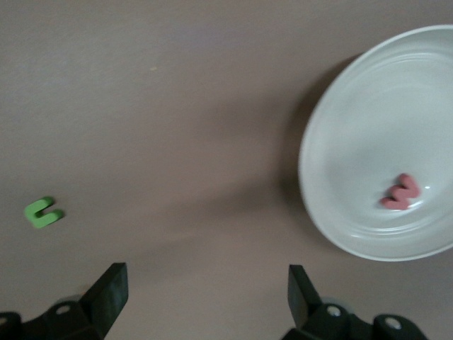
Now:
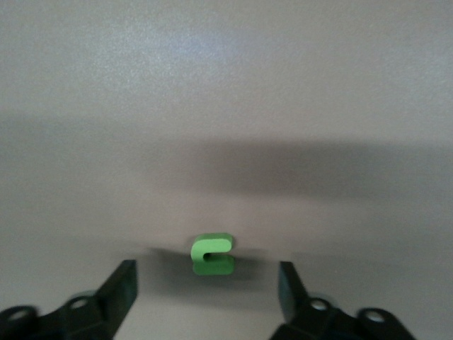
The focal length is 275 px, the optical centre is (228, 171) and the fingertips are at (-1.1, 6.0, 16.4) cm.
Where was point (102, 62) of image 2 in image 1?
out of view
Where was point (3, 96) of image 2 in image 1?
out of view
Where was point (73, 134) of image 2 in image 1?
out of view
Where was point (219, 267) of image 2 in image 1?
[47, 218]
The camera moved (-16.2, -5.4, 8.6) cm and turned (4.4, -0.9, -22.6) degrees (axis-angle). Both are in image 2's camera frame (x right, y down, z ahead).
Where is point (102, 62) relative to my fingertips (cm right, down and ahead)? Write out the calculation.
Same point in image 1: out of view, so can't triangulate
Depth by eye ≈ 14.7 cm
Right of the camera = (x - centre x) · depth / focal length = (102 - 228) · 14.7 / 275 = -6.7 cm
Down from the camera = (y - centre y) · depth / focal length = (62 - 171) · 14.7 / 275 = -5.8 cm
Offset = (right, down, depth) - fingertips = (-6.7, -5.8, 14.7) - (-1.1, 6.0, 16.4) = (-5.6, -11.8, -1.7) cm
Would the fingertips close on that exact spot? no
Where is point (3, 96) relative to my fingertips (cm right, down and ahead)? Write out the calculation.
Same point in image 1: out of view, so can't triangulate
Depth by eye ≈ 15.5 cm
Right of the camera ≈ -12.9 cm
Down from the camera ≈ -4.2 cm
Offset = (right, down, depth) - fingertips = (-12.9, -4.2, 15.5) - (-1.1, 6.0, 16.4) = (-11.8, -10.2, -0.9) cm
Would the fingertips close on that exact spot? no
